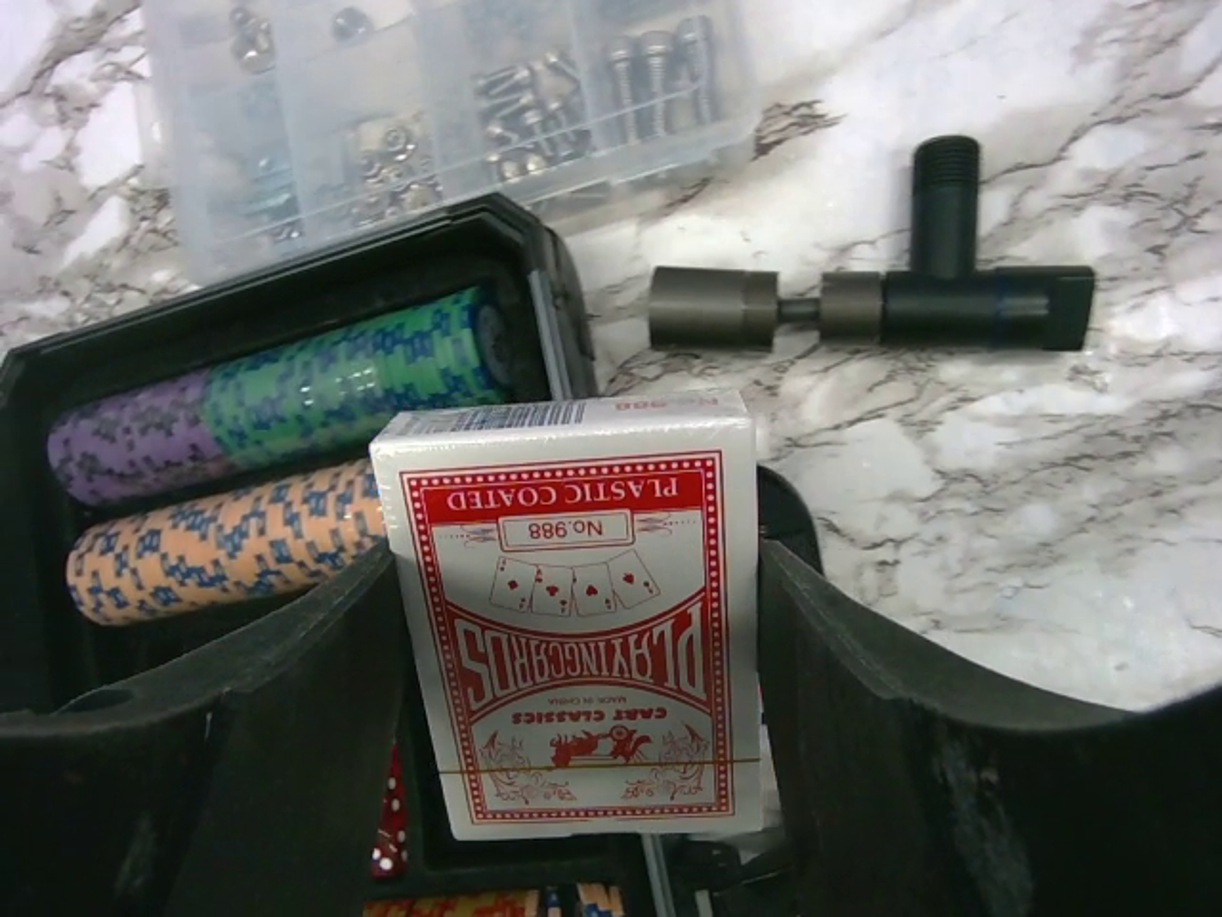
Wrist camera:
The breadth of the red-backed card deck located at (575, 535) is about 6.2 centimeters.
